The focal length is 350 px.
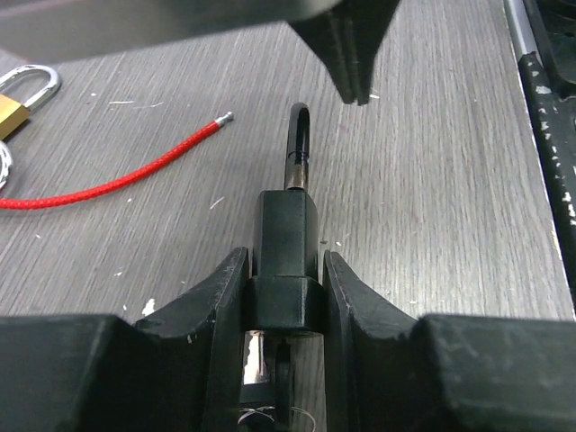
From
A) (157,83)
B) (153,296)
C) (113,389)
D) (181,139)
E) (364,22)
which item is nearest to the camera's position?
(113,389)

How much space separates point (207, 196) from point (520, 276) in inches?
6.43

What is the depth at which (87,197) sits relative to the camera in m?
0.196

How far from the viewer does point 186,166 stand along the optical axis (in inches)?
8.27

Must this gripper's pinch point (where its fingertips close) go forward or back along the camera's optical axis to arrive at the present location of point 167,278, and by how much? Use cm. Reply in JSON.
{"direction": "forward", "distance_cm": 2.5}

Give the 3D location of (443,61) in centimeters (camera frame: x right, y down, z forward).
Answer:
(10.9, -10.9, 24.5)

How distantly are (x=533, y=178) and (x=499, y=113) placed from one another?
5.0 centimetres

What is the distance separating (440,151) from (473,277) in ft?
0.254

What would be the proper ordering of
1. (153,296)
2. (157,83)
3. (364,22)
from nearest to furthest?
(364,22) → (153,296) → (157,83)

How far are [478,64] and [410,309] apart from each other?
0.185 meters

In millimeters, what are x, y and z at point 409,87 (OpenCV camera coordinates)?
(81, -86, 233)

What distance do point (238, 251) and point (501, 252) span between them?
0.129 m

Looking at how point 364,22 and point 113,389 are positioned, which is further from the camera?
point 364,22

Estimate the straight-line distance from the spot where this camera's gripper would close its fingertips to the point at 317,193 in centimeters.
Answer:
5.7

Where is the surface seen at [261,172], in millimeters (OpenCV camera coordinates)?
(-16, -26, 205)

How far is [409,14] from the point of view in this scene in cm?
27.5

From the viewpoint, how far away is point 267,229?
11.8 centimetres

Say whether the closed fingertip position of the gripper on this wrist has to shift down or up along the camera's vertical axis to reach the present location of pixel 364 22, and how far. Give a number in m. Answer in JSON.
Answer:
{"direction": "up", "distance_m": 0.079}

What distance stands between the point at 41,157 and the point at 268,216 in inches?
7.26

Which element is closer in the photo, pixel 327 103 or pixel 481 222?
pixel 481 222

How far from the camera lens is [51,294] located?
0.569ft

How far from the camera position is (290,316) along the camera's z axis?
10.4 centimetres

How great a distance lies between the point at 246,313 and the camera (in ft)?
0.268

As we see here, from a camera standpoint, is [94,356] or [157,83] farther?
[157,83]

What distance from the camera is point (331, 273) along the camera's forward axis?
11.4 cm

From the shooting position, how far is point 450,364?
32 mm

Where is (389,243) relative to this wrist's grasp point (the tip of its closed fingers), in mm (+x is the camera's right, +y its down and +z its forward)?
(53, -4, 28)
